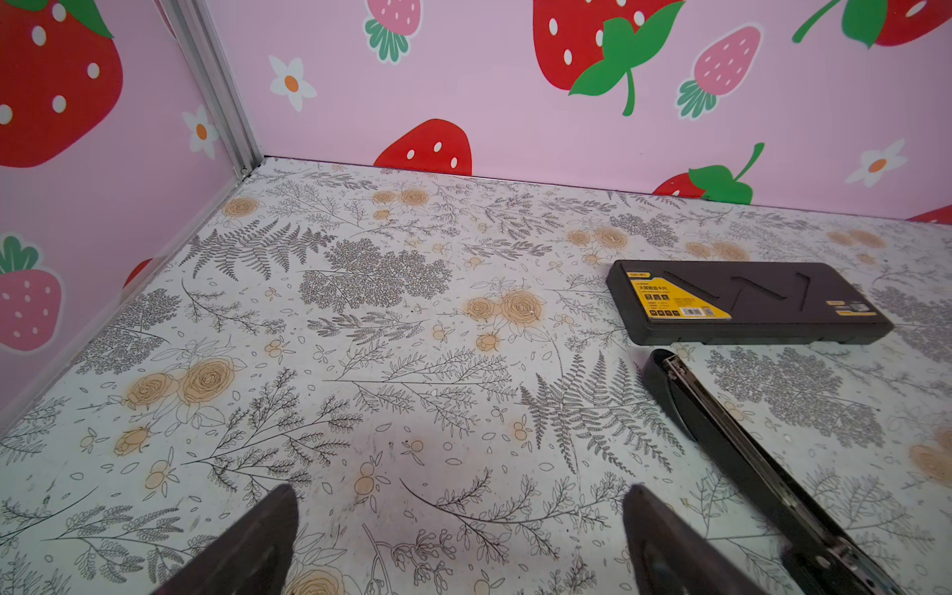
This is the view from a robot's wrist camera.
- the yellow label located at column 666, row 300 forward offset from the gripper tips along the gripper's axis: 22.3 centimeters.
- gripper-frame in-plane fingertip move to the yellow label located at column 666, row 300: 19.8 centimeters to the right, 4.6 centimeters down.
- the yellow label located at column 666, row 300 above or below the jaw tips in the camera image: Above.
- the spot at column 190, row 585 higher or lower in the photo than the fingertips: Lower.
